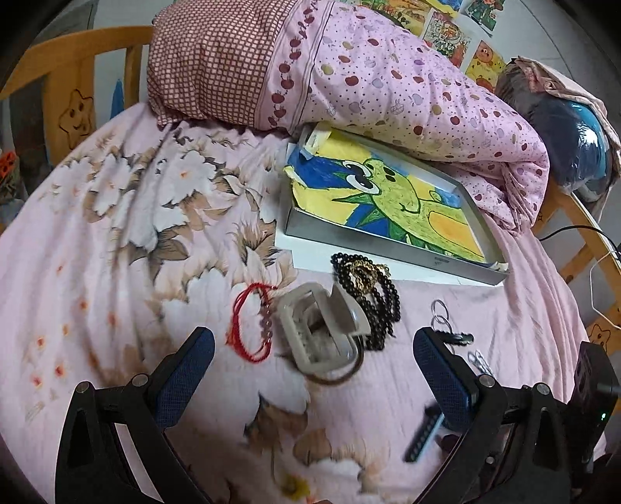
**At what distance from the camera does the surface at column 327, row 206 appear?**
11.2 inches

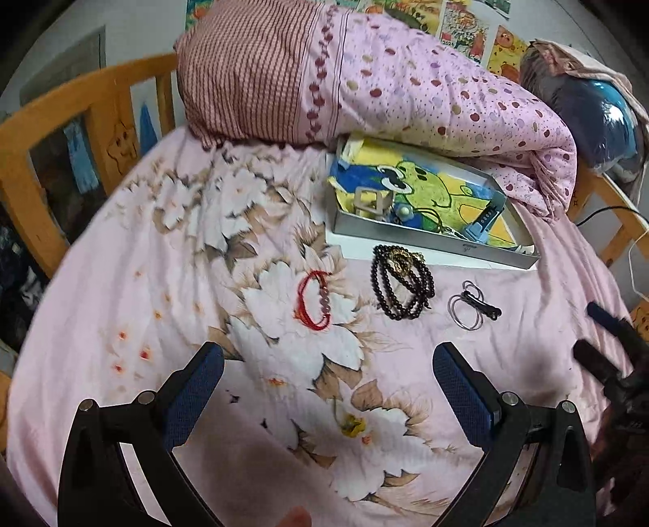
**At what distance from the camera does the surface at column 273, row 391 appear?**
6.7 inches

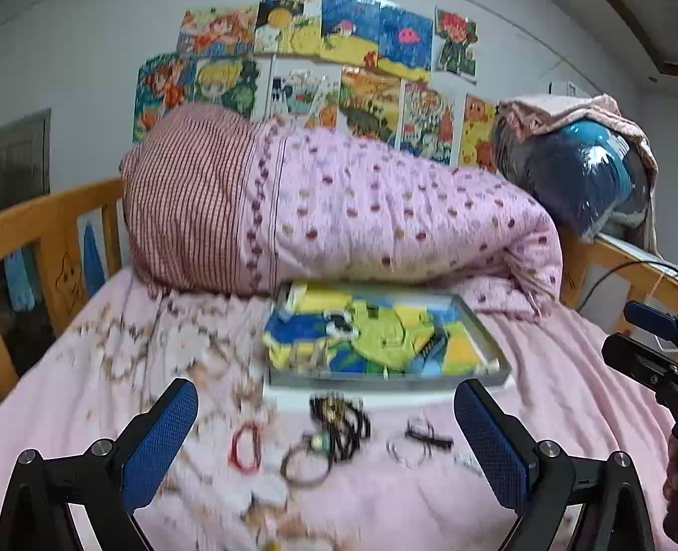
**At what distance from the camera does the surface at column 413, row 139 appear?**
47.9 inches

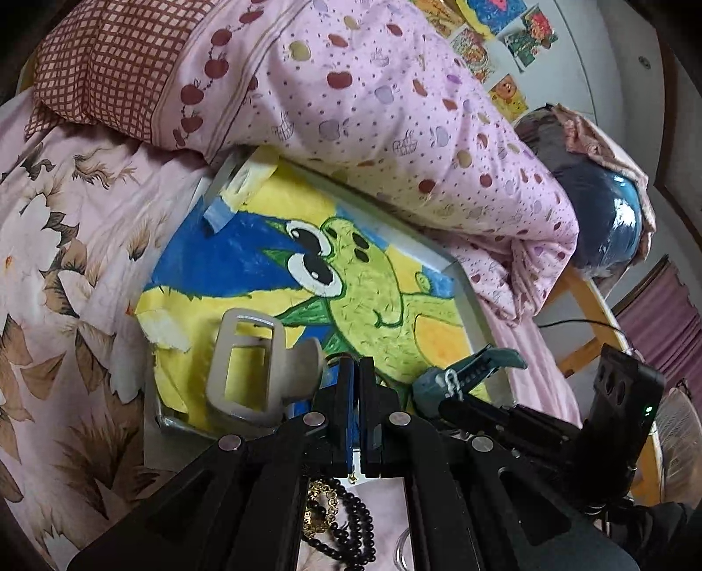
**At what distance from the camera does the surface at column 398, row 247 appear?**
13.9 inches

